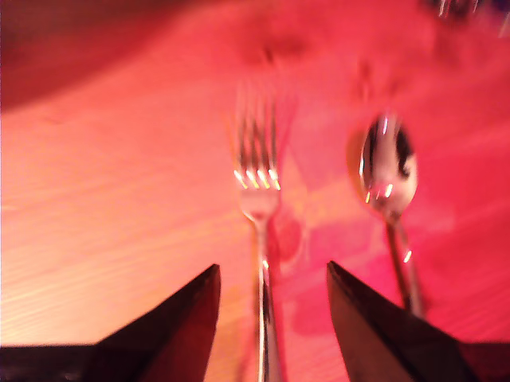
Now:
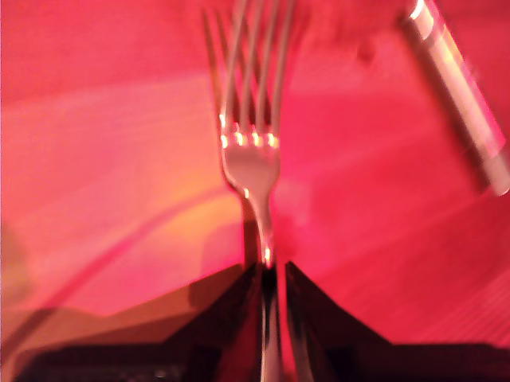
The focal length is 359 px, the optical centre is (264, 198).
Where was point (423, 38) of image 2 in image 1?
out of view
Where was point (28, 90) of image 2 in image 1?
[472, 133]
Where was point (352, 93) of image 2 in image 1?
out of view
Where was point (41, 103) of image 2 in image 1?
[478, 138]
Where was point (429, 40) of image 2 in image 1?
out of view
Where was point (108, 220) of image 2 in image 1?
out of view
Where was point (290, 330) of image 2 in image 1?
on the gripper
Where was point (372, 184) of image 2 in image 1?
out of view
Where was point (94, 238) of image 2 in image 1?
out of view
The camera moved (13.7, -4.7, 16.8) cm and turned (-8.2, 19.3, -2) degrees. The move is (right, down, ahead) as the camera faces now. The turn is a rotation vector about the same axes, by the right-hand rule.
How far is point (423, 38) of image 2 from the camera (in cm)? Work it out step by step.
Same point in image 1: out of view, so can't triangulate
Depth by eye ~ 19.3 cm
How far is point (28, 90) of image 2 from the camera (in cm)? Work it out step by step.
Same point in image 1: (472, 133)
Lens distortion: small
Corrected for the turn = (472, 133) rotated by (8.2, -19.3, 2) degrees = (339, 94)
Disparity in x = 339 - 28 = 311 px
Pixels from centre = 339 - 264 = 75 px
Depth = (focal length * move right - pixels from centre * move ahead) / disparity = (359 * 13.7 - 75 * 16.8) / 311 = (4918.3 - 1260) / 311 = 3658.3 / 311 = 11.8 cm
